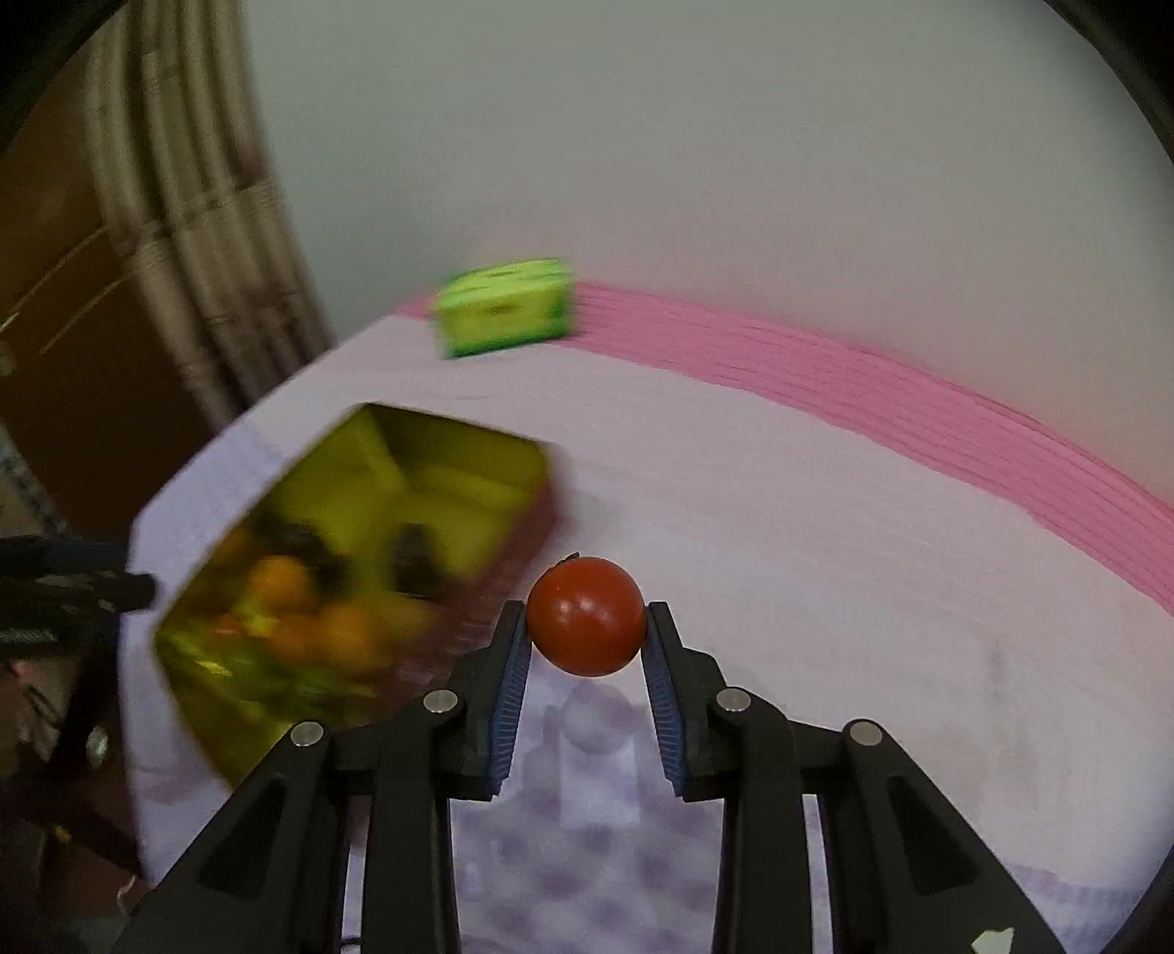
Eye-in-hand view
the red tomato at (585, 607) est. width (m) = 0.03
